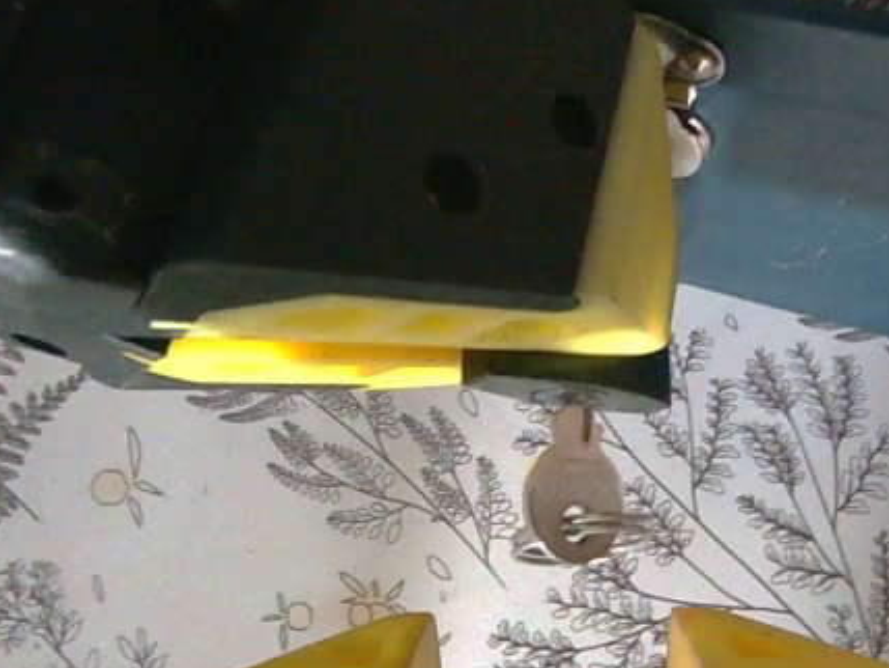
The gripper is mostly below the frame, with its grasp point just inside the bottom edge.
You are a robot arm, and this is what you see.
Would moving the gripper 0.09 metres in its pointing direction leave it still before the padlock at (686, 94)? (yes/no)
No.

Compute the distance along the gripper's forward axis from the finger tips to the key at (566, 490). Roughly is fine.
2 centimetres.

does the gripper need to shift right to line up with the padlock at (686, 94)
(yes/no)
Yes.

